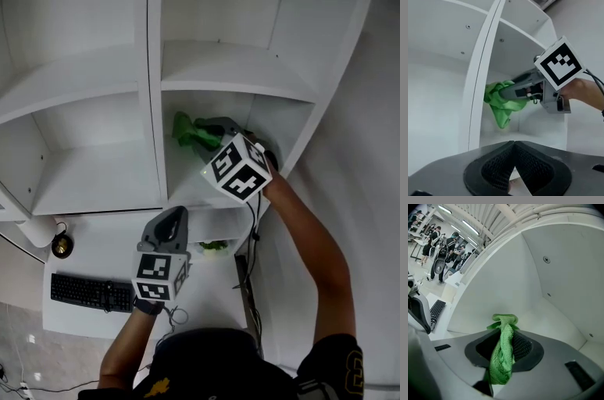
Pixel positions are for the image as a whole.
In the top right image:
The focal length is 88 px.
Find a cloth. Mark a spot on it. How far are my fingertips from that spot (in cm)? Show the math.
Where the fingertips would meet: pixel (517, 138), depth ≈ 11.0 cm
Cloth: pixel (497, 103), depth ≈ 24.6 cm
Forward = object depth - fingertip depth = 24.6 - 11.0 = 13.6 cm
Right of the fingertips ≈ -4.7 cm
Down from the fingertips ≈ -3.8 cm
Total distance = √(forward² + right² + down²) = √(13.6² + (-4.7)² + (-3.8)²) = 14.9 cm
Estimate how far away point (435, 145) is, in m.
0.237
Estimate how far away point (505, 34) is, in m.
0.212
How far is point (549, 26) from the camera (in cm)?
36.8
